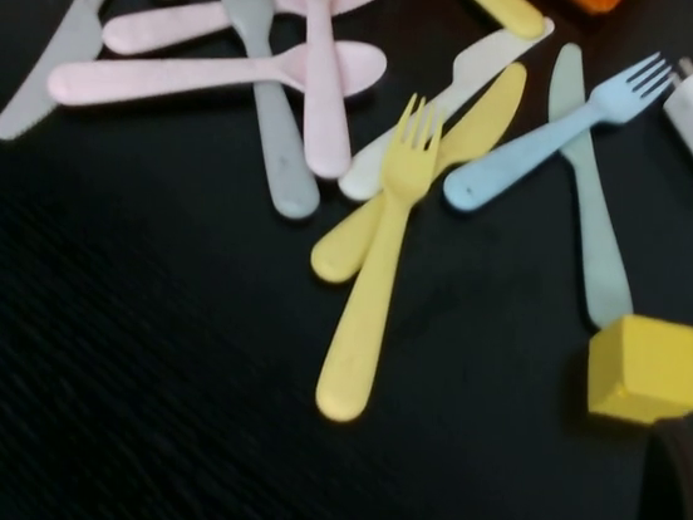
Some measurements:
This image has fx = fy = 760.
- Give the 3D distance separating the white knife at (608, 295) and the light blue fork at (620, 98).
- 120 mm
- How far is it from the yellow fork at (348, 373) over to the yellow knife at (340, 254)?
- 56 mm
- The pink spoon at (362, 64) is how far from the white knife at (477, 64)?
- 67 mm
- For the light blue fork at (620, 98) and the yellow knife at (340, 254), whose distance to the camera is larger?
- the light blue fork
